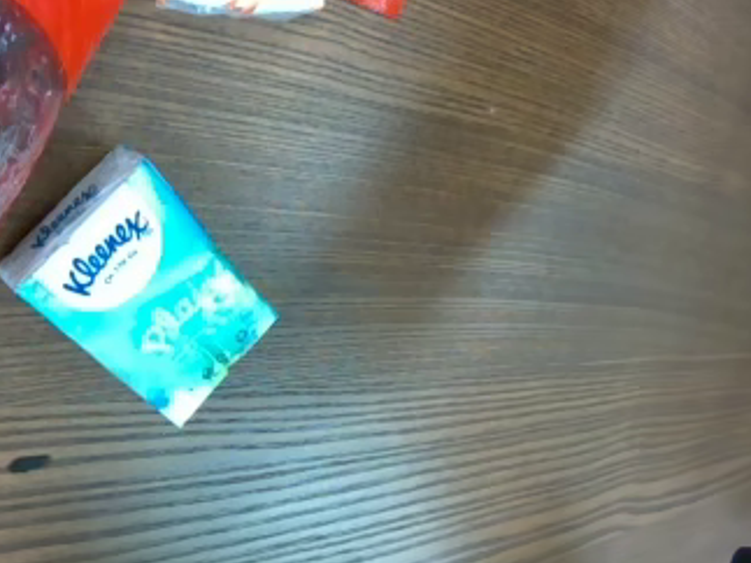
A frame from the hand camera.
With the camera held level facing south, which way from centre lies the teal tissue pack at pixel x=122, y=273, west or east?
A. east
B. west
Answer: A.
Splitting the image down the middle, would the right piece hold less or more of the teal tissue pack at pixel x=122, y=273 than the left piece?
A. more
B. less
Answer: B.
